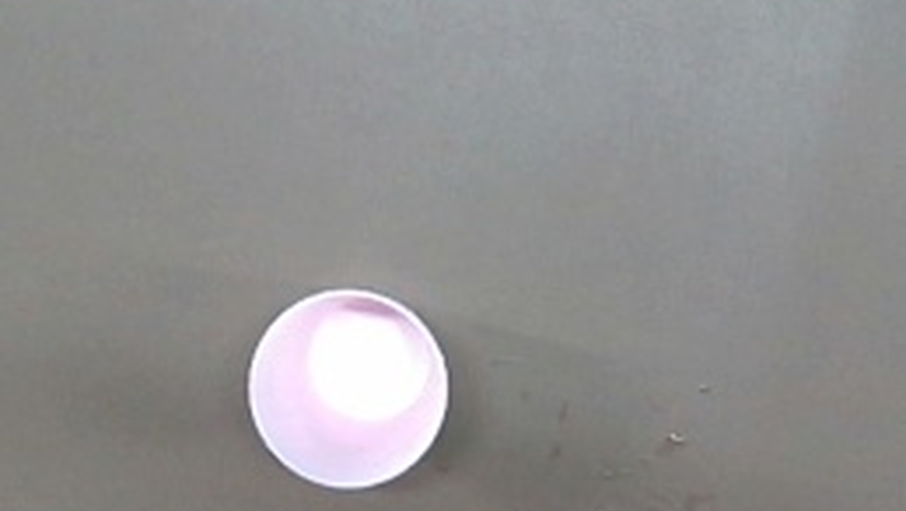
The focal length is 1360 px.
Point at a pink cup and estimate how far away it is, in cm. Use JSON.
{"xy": [351, 386], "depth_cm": 59.5}
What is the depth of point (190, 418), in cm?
60.5
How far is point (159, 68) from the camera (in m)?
0.589
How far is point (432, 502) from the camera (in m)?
0.607
